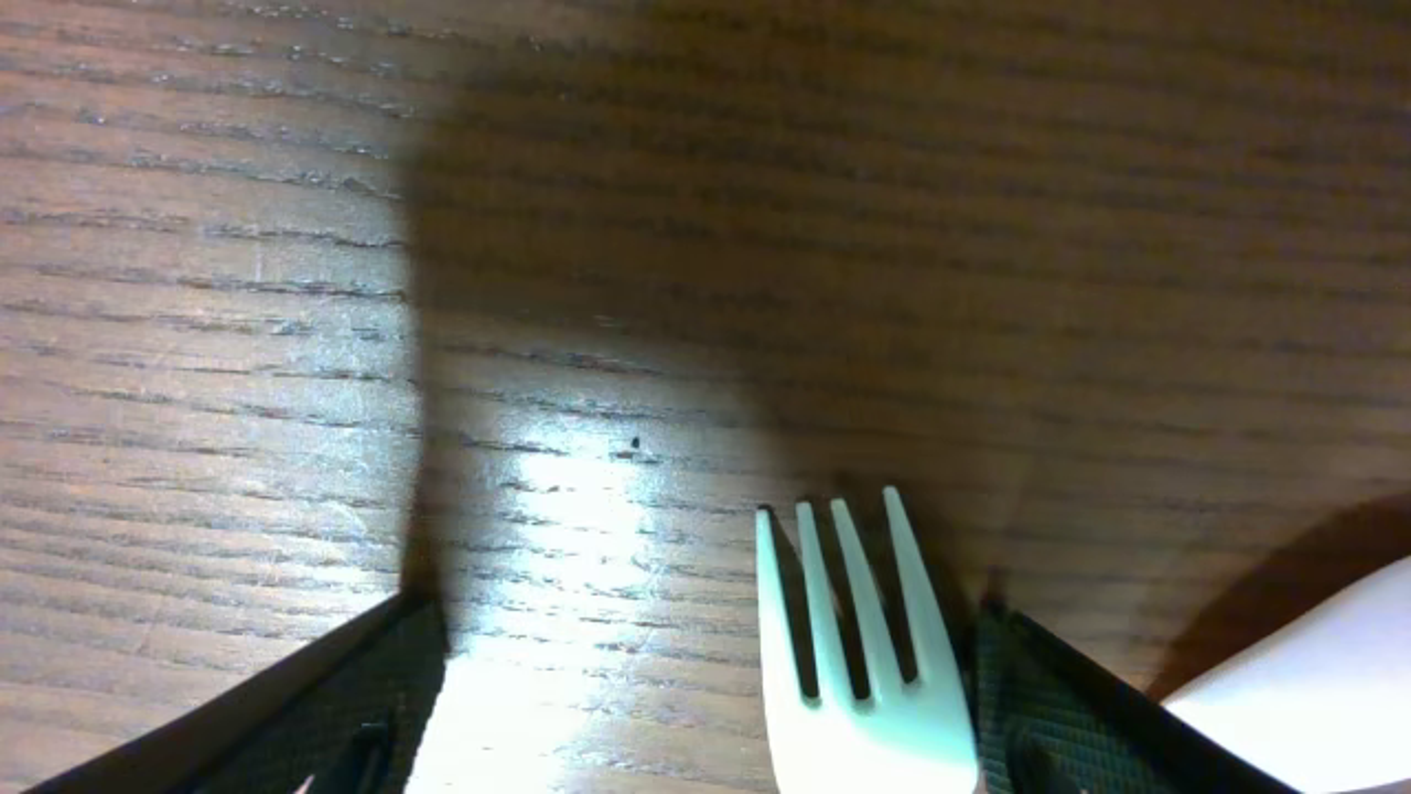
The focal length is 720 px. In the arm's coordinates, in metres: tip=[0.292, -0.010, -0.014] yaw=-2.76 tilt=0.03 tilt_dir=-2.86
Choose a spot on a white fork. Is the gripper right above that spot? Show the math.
White fork: pixel (889, 742)
Spot straight below the gripper: (697, 643)
Error right in the picture: about 0.023 m
Error up in the picture: about -0.003 m
Picture right, in the arm's axes = (cos(yaw), sin(yaw)) = (cos(-2.76), sin(-2.76)) = (-0.928, -0.372)
Picture up, in the arm's axes = (-sin(yaw), cos(yaw)) = (0.372, -0.928)
Move = error right * picture right + error up * picture up = 0.023 * (-0.928, -0.372) + (-0.003) * (0.372, -0.928) = (-0.022, -0.006) m
Goal = tip + move = (0.292, -0.010) + (-0.022, -0.006) = (0.270, -0.016) m
Length of the move = sqrt((-0.022)^2 + (-0.006)^2) = 0.023 m
Lined up (within 0.02 m)? 0.023 >= 0.02, so no
